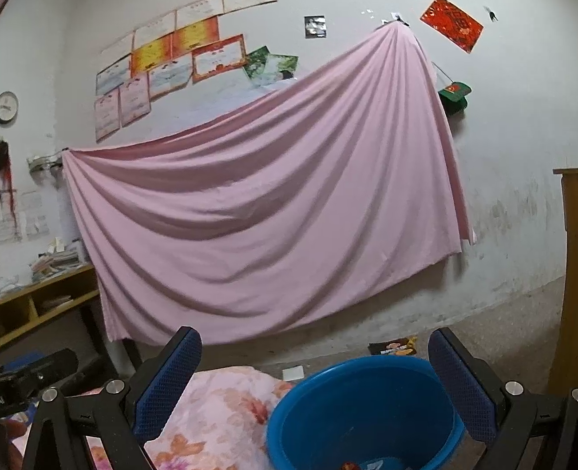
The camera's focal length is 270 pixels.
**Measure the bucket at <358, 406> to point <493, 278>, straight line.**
Around 113.4 cm, point to point.

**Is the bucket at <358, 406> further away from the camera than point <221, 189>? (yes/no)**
no

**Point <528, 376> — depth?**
Approximately 58.9 cm.

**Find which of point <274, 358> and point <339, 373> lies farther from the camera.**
Point <274, 358>, it's more distant.

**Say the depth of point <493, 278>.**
Estimated at 107.6 cm.

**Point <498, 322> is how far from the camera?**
About 96.9 cm.

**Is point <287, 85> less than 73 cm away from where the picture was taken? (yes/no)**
no

